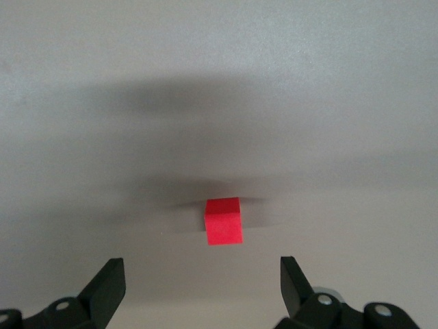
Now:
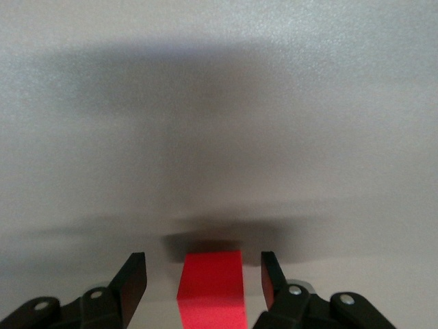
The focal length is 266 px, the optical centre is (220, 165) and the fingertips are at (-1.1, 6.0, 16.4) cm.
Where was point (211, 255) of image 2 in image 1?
[221, 199]
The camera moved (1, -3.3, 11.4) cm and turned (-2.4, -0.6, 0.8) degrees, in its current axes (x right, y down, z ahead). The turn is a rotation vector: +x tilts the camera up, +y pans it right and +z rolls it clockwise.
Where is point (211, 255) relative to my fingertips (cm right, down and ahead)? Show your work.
Match in image 1: (221, 199)
Lens distortion: small
Corrected for the turn = (221, 199) rotated by (2.4, 0.6, -0.8) degrees = (224, 188)
Disparity in y = 188 - 255 = -67 px
Pixels from centre = 188 - 165 = 23 px
Depth = (focal length * move down - pixels from centre * move ahead) / disparity = (266 * (-3.3) - 23 * 11.4) / (-67) = (-877.8 - 262.2) / (-67) = -1140 / (-67) = 17.0 cm
Right of the camera = (x - centre x) * depth / focal length = (211 - 220) * 17.0 / 266 = -0.6 cm
Down from the camera = (y - centre y) * depth / focal length = (255 - 165) * 17.0 / 266 = 5.8 cm
From the fingertips = (right, down, depth) - fingertips = (-0.6, 5.8, 17.0) - (-1.1, 6.0, 16.4) = (0.5, -0.2, 0.6) cm
Between the fingers? maybe
